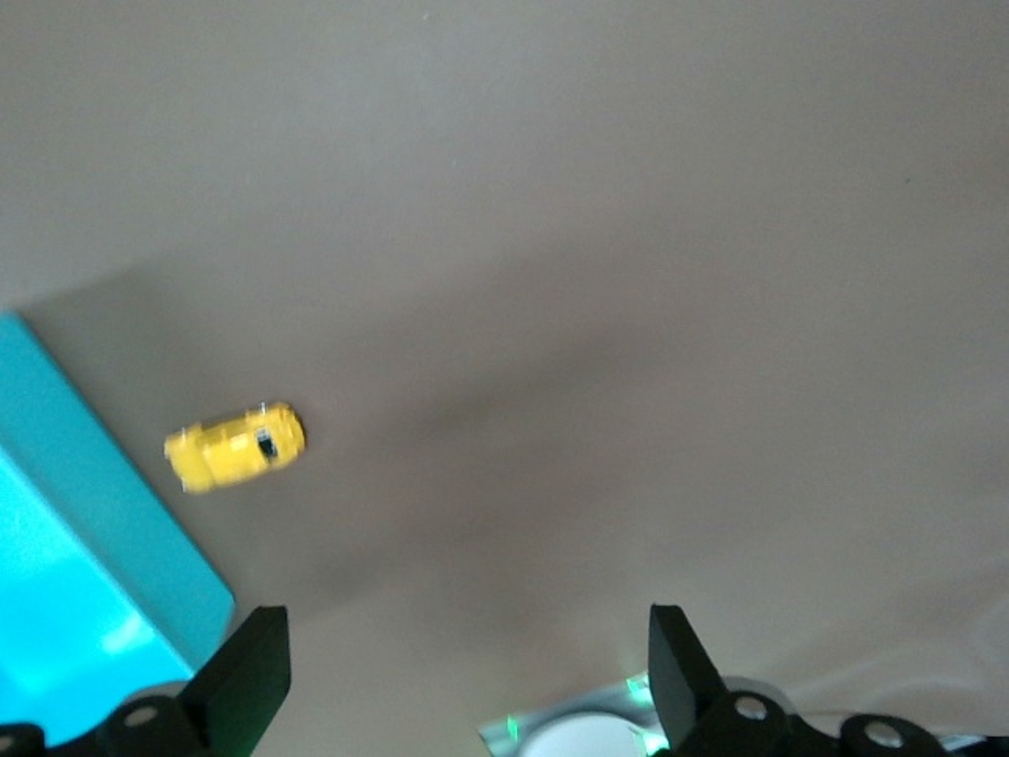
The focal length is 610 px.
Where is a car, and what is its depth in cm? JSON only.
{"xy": [235, 447], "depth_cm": 46.6}
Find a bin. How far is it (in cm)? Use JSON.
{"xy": [114, 508], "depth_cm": 44.8}
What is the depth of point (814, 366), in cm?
50.9
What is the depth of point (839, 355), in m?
0.507
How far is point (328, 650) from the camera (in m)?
0.576
